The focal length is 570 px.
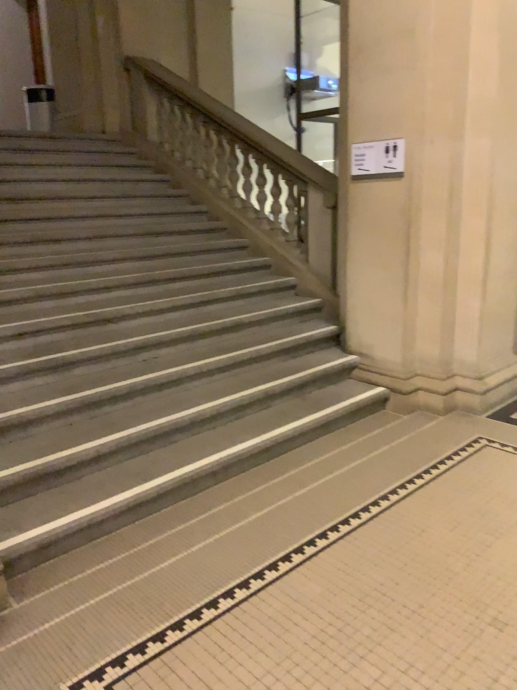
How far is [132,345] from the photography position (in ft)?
12.3

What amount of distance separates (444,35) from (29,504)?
138 inches

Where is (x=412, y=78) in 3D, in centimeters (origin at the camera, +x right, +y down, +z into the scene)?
(97, -163, 360)

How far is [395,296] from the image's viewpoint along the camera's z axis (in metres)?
3.95

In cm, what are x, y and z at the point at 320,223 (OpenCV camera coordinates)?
(54, -97, 490)

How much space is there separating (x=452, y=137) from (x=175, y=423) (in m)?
2.48

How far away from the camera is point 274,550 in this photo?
2.47 m

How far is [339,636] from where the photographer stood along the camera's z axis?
6.53ft

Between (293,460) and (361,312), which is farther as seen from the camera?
(361,312)

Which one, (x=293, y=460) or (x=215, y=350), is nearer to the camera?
(x=293, y=460)

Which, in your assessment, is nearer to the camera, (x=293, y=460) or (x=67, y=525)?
(x=67, y=525)

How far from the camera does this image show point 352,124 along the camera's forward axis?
3936mm

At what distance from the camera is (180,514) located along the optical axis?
2.78m

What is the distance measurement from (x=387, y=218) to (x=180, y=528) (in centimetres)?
242

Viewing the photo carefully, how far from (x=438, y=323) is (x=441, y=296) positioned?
0.62 ft

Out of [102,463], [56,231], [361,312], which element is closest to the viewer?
[102,463]

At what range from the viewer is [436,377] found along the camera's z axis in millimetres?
3996

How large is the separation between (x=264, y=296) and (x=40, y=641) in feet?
10.3

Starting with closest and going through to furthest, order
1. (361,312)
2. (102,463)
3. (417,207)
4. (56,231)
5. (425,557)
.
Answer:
(425,557)
(102,463)
(417,207)
(361,312)
(56,231)

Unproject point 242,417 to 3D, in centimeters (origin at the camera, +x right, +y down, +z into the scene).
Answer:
(-9, 49, 348)

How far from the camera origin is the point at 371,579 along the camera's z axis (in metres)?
2.28

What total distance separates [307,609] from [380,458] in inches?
52.7

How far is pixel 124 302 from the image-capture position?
13.5ft
